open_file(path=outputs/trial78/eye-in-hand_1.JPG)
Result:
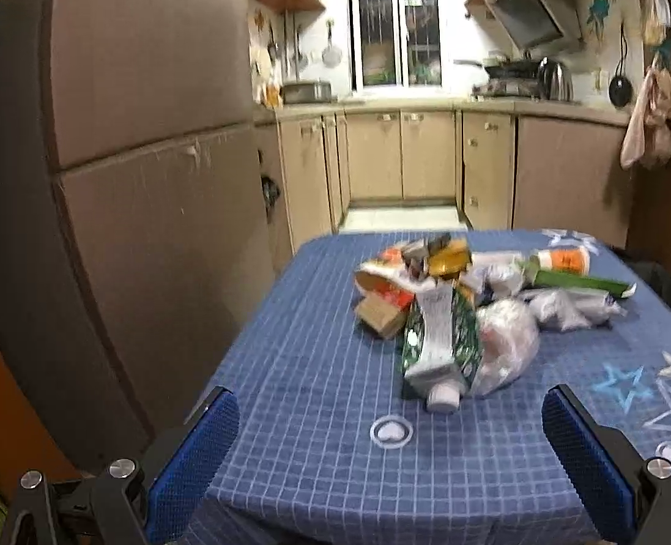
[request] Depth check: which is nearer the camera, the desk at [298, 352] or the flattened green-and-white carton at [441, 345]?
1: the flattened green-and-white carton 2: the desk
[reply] 1
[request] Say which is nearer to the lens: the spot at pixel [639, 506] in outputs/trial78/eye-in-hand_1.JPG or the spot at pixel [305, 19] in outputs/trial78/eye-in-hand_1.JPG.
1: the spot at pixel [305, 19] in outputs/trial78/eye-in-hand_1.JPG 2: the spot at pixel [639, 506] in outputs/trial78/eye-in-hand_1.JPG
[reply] 2
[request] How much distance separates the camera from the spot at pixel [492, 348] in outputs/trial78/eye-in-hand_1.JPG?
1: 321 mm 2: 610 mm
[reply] 1
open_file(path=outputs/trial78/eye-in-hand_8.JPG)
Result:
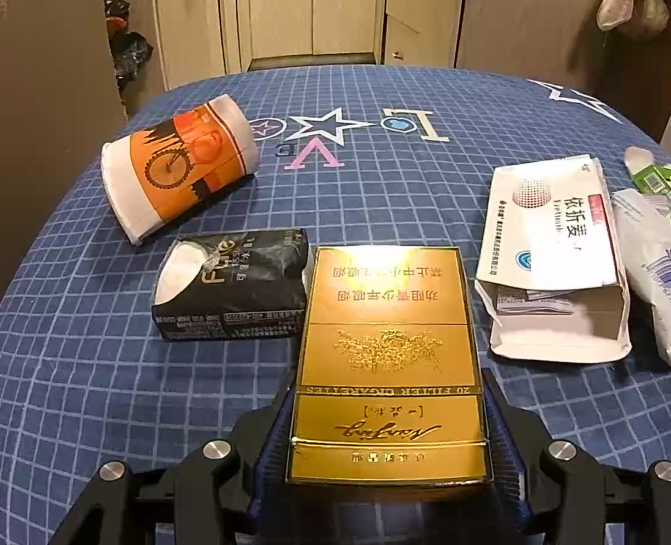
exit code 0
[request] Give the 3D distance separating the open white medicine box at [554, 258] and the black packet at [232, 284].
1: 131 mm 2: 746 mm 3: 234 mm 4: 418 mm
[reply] 1
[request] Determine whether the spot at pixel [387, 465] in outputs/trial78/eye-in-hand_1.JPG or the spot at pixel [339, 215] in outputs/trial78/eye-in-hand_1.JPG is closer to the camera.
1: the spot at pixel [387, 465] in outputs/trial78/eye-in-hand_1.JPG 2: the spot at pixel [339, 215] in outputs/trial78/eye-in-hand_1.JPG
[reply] 1
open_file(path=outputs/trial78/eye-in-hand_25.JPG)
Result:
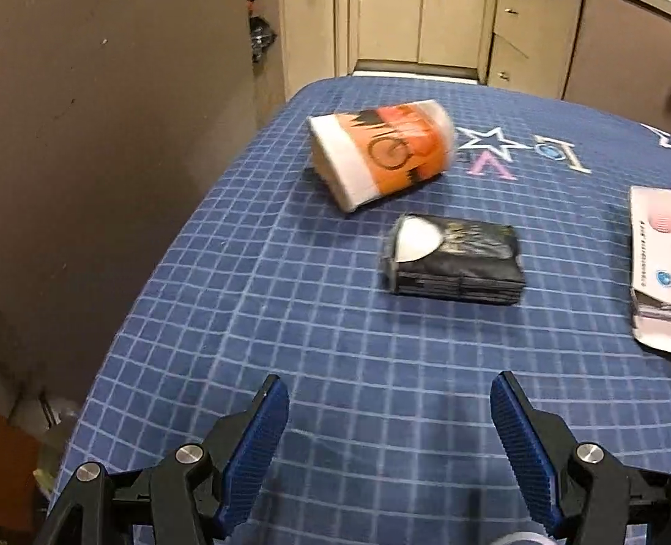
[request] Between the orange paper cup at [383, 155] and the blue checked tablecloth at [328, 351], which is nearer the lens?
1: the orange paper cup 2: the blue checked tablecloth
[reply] 2
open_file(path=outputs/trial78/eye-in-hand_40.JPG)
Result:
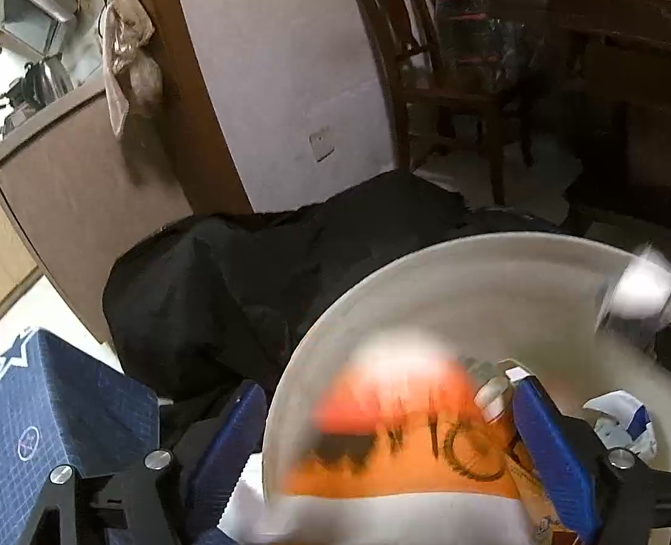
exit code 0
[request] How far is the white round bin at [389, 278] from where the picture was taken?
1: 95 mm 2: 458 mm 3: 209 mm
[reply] 3
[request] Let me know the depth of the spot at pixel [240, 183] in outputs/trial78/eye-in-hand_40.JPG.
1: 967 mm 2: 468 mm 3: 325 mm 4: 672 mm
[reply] 1
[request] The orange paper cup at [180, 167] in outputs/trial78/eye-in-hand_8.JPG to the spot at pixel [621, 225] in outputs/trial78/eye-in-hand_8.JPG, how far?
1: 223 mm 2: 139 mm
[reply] 1
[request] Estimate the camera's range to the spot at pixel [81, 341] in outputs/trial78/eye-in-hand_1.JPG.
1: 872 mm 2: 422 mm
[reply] 2
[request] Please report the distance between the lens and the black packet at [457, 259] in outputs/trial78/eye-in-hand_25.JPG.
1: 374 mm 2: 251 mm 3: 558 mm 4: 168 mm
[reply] 4
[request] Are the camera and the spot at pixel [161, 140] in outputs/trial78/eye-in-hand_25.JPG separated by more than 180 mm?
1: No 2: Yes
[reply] 2
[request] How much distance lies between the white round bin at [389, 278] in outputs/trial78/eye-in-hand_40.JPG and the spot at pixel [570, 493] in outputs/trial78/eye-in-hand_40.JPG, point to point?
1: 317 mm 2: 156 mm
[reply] 2
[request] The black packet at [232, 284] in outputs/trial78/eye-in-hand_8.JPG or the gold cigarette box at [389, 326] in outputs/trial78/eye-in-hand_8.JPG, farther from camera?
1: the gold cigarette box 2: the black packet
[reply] 2
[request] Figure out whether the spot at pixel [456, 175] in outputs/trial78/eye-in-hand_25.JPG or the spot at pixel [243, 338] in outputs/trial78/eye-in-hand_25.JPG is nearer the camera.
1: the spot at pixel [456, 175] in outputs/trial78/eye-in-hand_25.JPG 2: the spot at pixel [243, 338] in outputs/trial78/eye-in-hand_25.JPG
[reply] 2
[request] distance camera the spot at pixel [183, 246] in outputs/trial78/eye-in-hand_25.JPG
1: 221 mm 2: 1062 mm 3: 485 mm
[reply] 1
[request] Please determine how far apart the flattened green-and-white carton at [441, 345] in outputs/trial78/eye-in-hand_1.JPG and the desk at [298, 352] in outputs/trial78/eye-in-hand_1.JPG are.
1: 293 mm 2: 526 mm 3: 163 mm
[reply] 3
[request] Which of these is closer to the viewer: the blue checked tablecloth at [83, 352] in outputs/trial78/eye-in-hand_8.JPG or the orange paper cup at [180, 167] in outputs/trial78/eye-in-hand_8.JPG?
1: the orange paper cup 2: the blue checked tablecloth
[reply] 2
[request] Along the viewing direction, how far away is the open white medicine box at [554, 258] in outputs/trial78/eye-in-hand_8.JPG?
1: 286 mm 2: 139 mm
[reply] 2
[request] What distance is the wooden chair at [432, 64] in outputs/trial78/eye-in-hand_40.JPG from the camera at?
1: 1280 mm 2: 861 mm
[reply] 1
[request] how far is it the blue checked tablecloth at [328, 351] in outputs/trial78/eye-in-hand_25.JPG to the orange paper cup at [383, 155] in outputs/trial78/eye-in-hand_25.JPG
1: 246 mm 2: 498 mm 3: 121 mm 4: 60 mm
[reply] 3
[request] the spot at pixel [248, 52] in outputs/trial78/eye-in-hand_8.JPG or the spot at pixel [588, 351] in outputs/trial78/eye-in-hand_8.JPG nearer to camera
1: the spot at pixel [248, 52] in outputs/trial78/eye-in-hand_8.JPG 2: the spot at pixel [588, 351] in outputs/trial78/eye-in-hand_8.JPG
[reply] 2
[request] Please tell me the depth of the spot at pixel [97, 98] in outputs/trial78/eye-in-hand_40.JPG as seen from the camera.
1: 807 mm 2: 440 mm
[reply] 1
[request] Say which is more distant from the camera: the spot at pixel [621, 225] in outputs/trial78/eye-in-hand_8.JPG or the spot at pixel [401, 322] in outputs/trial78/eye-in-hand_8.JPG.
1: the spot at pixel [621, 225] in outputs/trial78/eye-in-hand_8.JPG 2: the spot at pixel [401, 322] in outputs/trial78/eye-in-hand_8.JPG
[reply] 1
